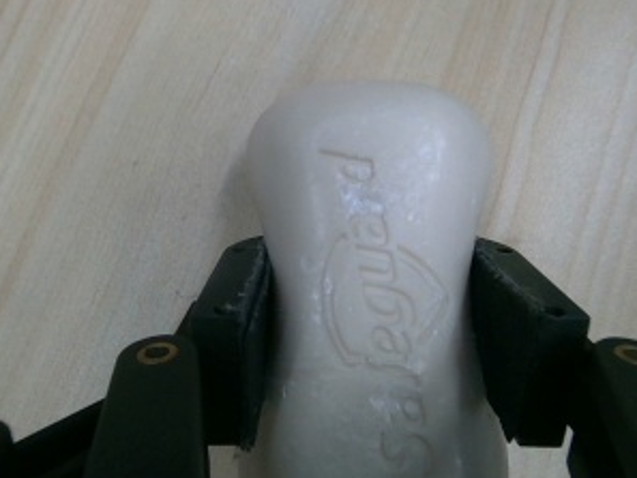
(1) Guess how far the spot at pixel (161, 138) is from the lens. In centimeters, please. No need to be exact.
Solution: 12
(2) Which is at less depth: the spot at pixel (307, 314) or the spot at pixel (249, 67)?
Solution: spot at pixel (307, 314)
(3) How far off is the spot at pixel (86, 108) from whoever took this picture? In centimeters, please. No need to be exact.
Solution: 12
